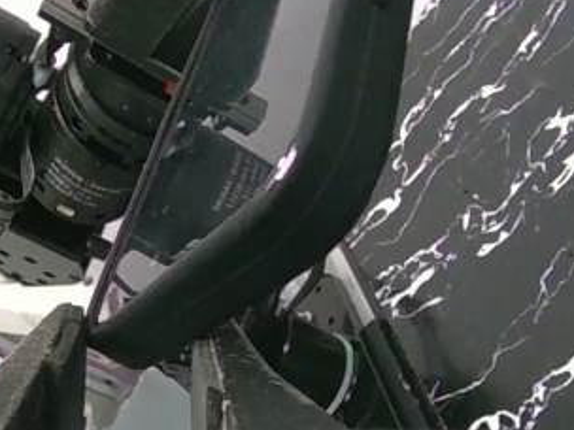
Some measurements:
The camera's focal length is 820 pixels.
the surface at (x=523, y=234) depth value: 18.3 inches
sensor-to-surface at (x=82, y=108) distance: 11.3 inches
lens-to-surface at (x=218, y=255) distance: 4.1 inches
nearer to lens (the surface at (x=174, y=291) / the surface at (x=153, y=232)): the surface at (x=174, y=291)
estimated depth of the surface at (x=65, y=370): 4.6 inches
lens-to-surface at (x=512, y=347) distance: 16.9 inches
